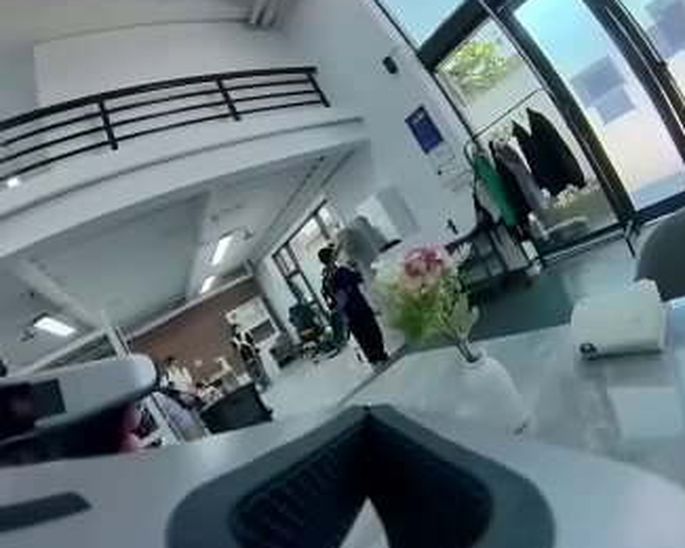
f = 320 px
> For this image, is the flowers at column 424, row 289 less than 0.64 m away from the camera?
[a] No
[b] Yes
[b]
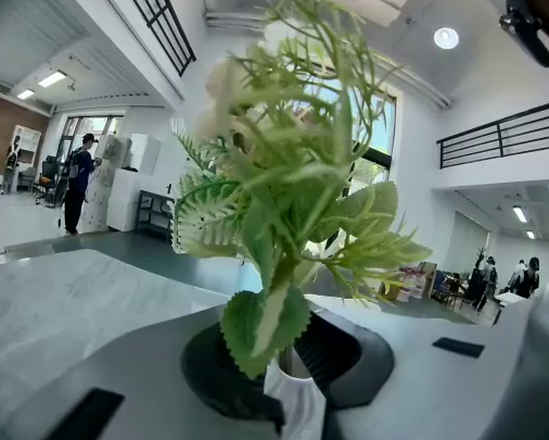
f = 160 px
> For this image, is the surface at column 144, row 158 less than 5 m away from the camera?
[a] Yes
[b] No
[a]
